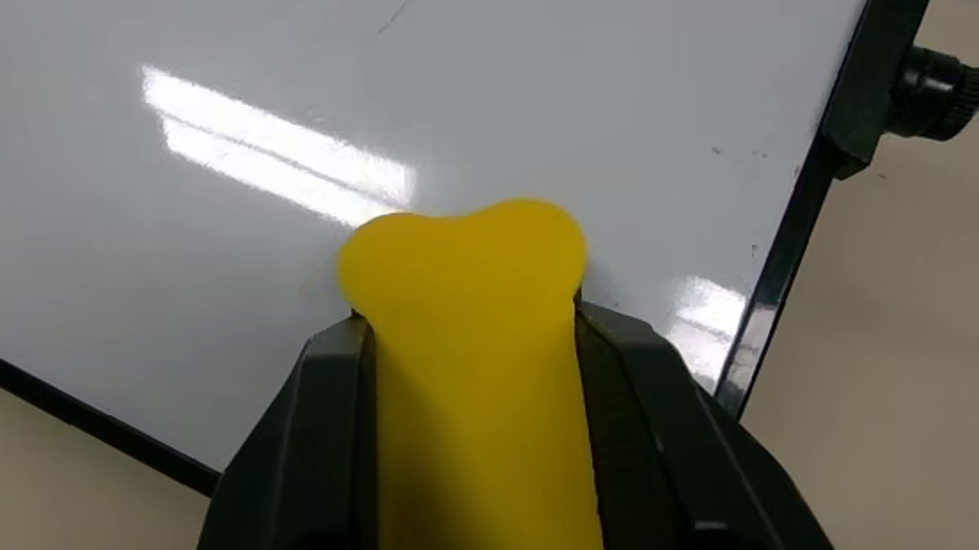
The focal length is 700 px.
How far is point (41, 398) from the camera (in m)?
0.11
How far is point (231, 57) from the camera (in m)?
0.12
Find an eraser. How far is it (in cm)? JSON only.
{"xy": [479, 382], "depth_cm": 9.4}
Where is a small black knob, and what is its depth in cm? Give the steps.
Position in the image: (930, 77)
Endpoints: (924, 137), (947, 55)
Size in the image = √((947 - 924)² + (137 - 55)²) = 85 px
Actual size ≈ 1.2 cm
Distance = focal length × actual size / size in the image = 700 × 1.2 / 85 = 9.9 cm
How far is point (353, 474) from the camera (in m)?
0.07
